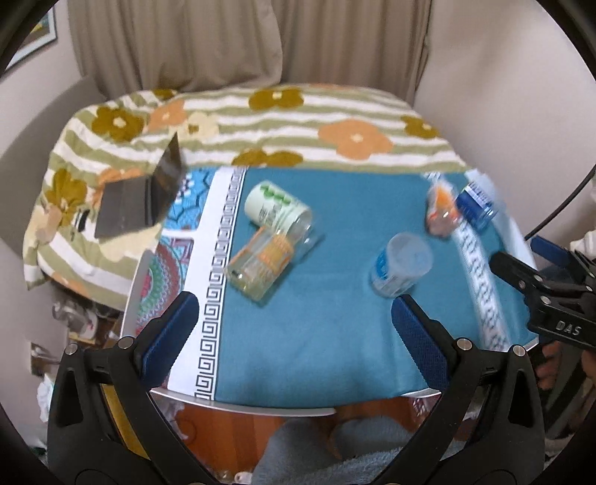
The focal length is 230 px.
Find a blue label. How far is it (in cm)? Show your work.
Location: (381, 260)
Endpoints: (380, 253), (382, 279)
Size in the image = sqrt((382 - 380)^2 + (279 - 253)^2) = 26 px
Actual size: about 3.3 cm
Distance = focal length * actual size / size in the image = 230 * 3.3 / 26 = 29.2 cm
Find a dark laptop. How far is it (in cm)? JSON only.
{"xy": [133, 204], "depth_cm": 62.6}
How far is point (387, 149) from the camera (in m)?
0.798
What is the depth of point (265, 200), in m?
0.315
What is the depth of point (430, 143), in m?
0.820
